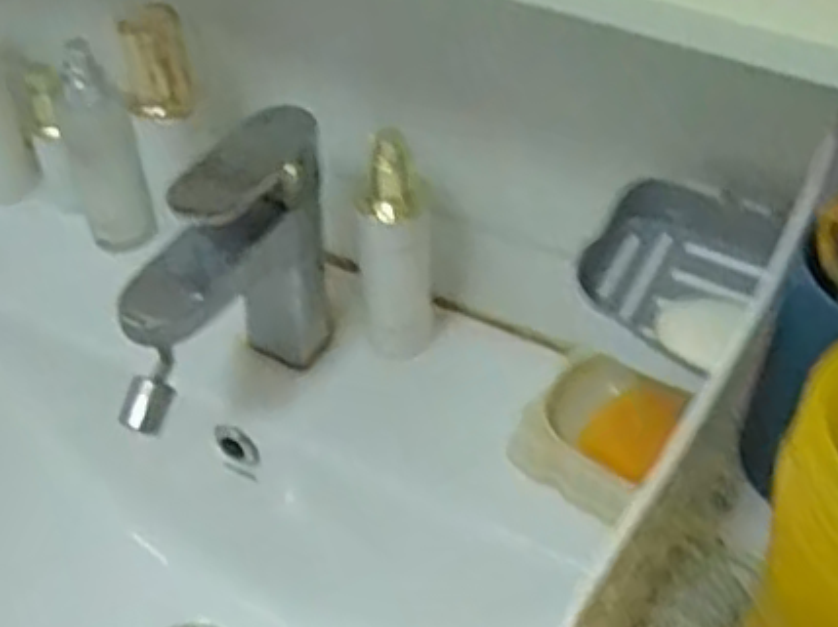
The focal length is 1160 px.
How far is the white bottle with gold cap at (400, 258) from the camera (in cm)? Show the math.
Edge pixels: (389, 129), (399, 358)
True span ≈ 13.3 cm
Span in pixels = √((399 − 389)² + (358 − 129)²) = 229 px
Depth = focal length × true span ÷ span in pixels = 1160 × 13.3 ÷ 229 = 67.4 cm
